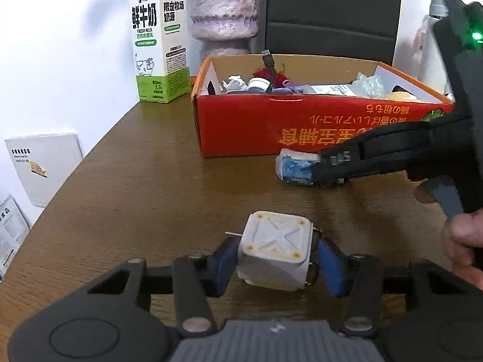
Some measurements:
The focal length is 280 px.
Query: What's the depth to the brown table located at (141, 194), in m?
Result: 0.233 m from the camera.
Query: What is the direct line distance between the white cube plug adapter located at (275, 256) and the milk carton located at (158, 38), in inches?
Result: roughly 15.1 in
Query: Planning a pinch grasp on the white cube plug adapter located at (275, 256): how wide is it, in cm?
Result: Best guess: 3.6 cm.
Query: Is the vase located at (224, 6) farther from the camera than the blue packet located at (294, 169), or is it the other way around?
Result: Looks like the vase.
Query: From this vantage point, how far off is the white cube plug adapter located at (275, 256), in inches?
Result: Roughly 5.2 in.
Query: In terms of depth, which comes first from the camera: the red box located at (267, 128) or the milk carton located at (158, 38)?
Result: The red box, it seems.
